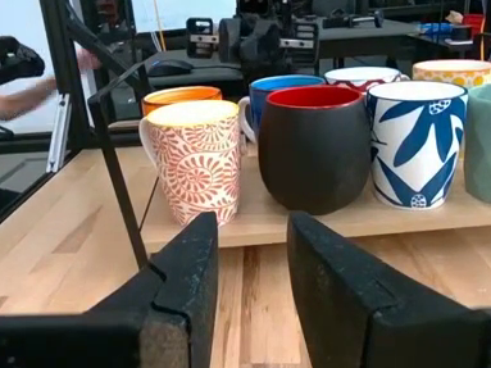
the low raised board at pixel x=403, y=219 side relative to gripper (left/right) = Right.
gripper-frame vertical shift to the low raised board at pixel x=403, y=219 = Down by 0.128 m.
